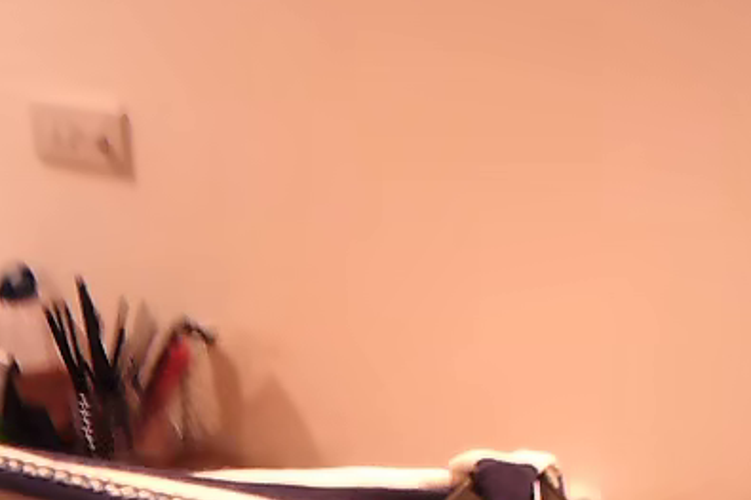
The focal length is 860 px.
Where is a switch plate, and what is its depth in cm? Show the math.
Position in the image: (82, 137)
Endpoints: (79, 172), (86, 108)
Span in the image = √((86 - 79)² + (172 - 108)²) = 64 px
Real span ≈ 8.6 cm
Distance from the camera = focal length · real span / span in the image = 860 · 8.6 / 64 = 115.6 cm
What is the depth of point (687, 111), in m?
0.84
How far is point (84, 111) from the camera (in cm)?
111.0
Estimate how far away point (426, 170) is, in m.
0.96
